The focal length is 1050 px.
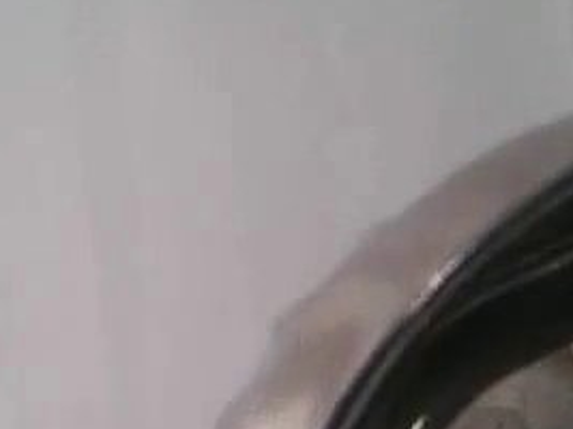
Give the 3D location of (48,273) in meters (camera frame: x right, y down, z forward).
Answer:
(-0.100, 0.025, 0.438)

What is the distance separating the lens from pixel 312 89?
16.23 inches

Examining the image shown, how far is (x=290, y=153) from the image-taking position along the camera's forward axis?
1.379 feet

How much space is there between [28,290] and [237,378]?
0.096 meters

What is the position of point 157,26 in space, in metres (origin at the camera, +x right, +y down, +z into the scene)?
(-0.050, -0.072, 0.408)

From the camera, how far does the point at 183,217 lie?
1.411ft

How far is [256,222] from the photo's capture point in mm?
429

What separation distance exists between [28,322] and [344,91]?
0.165 meters

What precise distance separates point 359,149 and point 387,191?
0.069 feet

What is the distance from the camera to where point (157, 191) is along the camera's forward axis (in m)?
0.427

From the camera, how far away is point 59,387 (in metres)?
0.450

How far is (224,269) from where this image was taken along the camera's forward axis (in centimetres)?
43.5

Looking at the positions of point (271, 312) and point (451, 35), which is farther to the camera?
point (271, 312)

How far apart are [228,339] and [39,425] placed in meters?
0.095

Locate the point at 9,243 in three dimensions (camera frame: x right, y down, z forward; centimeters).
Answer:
(-11.6, 1.2, 43.5)

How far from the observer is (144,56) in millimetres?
412

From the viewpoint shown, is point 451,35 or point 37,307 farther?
point 37,307

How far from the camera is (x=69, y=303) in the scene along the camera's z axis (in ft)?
1.446

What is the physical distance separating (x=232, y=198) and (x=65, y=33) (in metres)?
0.092

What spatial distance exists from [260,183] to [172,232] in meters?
0.042
